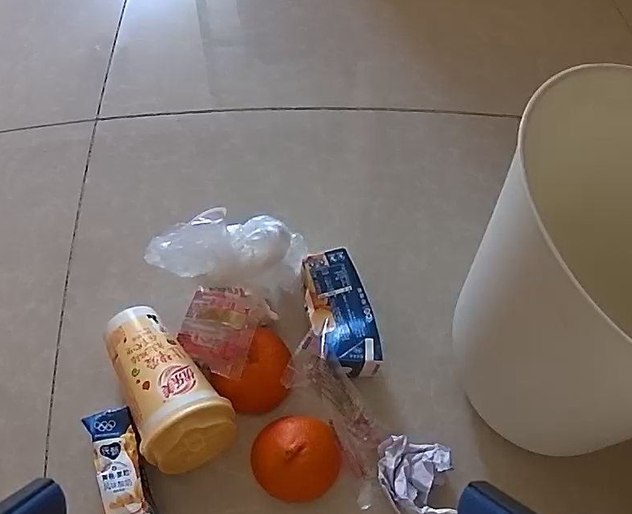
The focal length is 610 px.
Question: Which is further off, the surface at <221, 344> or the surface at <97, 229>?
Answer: The surface at <97, 229> is the more distant one.

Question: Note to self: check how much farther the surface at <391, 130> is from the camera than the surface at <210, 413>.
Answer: Approximately 9.5 inches.

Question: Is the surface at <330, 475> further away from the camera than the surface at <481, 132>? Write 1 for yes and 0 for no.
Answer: 0

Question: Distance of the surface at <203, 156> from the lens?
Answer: Roughly 25.8 inches from the viewpoint.

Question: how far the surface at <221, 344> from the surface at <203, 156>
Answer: 9.9 inches or so.

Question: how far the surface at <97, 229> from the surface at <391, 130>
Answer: Just about 13.5 inches.

